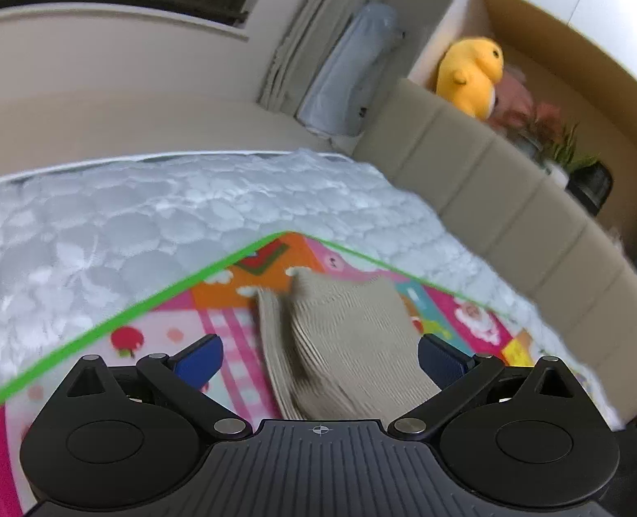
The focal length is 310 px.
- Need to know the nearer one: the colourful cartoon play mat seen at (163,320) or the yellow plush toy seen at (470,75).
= colourful cartoon play mat
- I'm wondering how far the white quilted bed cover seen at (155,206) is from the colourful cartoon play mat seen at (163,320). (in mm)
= 194
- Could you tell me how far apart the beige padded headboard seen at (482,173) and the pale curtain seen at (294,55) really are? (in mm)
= 1126
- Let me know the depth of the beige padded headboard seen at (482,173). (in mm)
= 773
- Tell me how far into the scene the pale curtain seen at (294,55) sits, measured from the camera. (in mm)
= 1309
